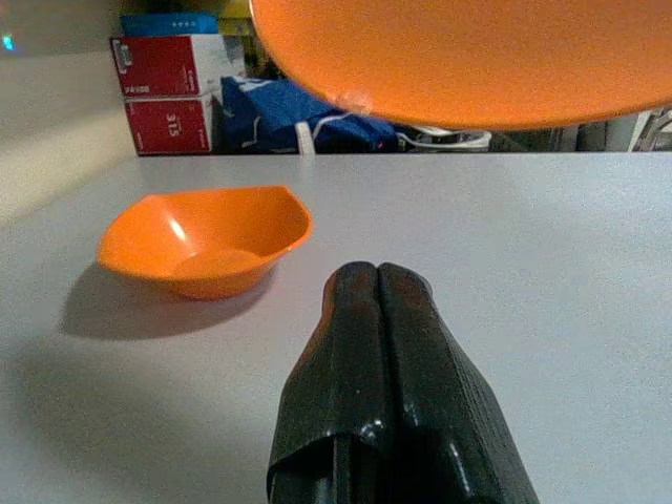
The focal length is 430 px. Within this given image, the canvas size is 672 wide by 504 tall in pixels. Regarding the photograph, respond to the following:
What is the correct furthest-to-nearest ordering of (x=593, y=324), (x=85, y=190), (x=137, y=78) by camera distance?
1. (x=137, y=78)
2. (x=85, y=190)
3. (x=593, y=324)

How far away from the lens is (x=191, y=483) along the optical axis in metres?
0.230

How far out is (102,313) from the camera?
36.7cm

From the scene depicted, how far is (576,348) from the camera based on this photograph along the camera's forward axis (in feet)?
1.004

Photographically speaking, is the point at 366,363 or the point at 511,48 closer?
the point at 366,363

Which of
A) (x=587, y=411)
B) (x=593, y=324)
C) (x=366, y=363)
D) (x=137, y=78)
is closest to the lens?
(x=366, y=363)

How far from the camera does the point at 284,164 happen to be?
2.442ft

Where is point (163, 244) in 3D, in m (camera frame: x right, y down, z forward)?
(-0.174, -0.007, 0.417)

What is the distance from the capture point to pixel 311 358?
0.068 meters

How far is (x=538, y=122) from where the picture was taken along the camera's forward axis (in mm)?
124

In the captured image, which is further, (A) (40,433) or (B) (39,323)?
(B) (39,323)

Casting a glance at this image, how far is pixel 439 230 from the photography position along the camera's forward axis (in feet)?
1.613

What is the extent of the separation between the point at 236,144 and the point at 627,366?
0.746 metres

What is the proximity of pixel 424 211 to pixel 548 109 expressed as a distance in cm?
41.8

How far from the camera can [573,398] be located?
26.6cm

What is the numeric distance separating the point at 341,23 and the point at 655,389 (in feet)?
0.947

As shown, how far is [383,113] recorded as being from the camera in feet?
0.441

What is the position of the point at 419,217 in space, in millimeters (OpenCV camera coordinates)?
(96, -41, 523)

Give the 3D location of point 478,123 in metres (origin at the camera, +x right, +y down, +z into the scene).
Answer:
(0.041, -0.038, 0.128)

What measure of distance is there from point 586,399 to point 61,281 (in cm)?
45.5

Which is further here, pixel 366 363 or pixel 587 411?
pixel 587 411

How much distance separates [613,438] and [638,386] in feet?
0.172
